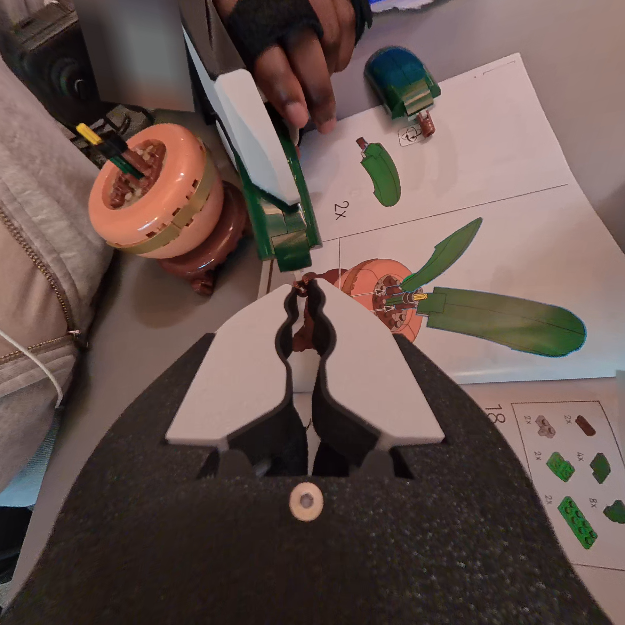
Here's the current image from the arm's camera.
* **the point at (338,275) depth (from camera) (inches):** 6.6
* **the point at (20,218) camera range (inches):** 7.2
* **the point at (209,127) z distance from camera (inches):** 10.7
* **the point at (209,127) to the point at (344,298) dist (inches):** 10.4
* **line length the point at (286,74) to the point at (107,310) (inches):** 9.0
